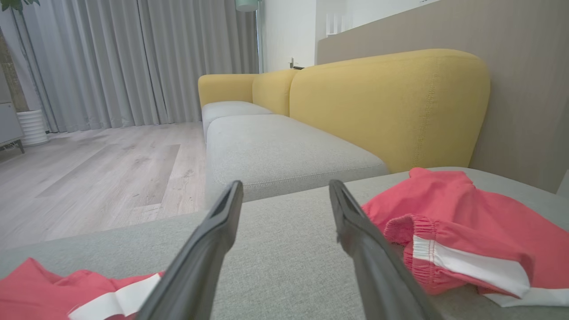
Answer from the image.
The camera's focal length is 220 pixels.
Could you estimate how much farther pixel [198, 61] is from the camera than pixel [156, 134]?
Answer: Pixel [198, 61] is 52 centimetres farther back.
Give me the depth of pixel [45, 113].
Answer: Somewhere near 264 centimetres.
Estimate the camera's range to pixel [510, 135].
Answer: Depth: 68 centimetres.
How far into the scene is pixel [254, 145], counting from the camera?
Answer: Looks like 76 centimetres.
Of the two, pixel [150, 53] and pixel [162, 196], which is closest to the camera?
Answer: The nearer one is pixel [162, 196].
